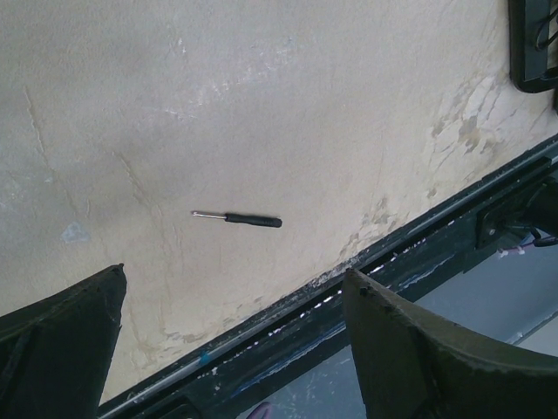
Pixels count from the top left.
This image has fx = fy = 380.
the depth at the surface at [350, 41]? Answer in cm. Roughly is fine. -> 27
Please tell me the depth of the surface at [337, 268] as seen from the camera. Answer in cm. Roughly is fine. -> 41
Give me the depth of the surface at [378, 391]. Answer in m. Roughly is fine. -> 0.11
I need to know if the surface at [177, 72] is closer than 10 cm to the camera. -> no
